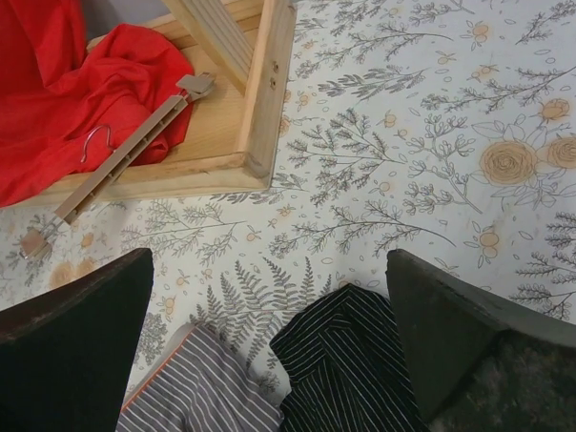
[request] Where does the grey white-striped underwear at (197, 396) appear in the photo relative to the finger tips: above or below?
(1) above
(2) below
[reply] 2
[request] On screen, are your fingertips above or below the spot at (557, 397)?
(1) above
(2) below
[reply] 1
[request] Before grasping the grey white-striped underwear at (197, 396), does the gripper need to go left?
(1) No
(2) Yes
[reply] 2
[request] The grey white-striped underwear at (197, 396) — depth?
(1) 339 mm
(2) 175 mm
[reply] 1
